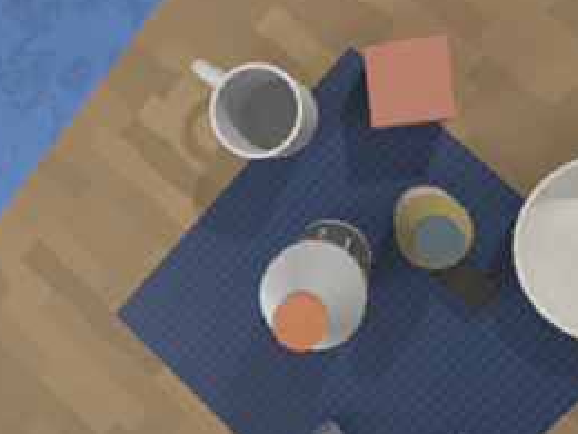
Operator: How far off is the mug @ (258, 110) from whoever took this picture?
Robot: 491 mm
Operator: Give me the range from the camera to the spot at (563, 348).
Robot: 477 mm
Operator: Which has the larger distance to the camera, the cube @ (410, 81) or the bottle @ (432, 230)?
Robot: the cube
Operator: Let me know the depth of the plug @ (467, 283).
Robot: 464 mm
